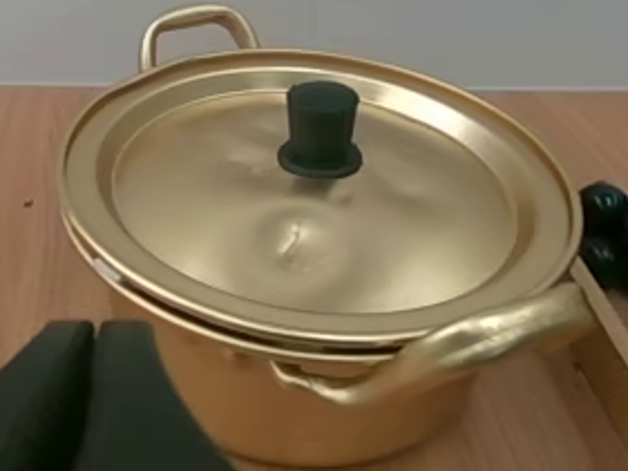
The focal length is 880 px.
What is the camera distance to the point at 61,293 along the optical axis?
0.341 m

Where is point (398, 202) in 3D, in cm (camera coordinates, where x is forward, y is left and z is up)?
(28.2, -2.6, 1.1)

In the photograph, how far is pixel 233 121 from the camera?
0.318 metres

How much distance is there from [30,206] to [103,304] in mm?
75

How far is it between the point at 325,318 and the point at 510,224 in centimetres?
8.5

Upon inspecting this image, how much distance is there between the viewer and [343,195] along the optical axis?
27.8cm

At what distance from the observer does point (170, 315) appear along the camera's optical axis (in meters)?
0.237

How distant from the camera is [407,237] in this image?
0.886 feet

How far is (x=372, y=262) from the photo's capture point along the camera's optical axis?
0.260 meters

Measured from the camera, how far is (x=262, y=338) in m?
0.230

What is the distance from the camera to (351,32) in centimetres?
48.7

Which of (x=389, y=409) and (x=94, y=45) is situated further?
(x=94, y=45)

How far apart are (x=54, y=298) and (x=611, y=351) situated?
20.3cm

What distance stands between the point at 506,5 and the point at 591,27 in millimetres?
54

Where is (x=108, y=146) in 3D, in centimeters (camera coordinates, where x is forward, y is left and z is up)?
(29.5, 7.1, 3.1)

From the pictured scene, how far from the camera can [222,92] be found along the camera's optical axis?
34.0cm

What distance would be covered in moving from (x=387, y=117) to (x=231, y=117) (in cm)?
6.1

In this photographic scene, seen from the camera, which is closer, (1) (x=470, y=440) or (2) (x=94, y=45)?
(1) (x=470, y=440)

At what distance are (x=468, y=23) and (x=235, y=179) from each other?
260 millimetres

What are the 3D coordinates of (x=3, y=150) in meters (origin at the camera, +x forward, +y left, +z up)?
(0.419, 0.155, 0.042)
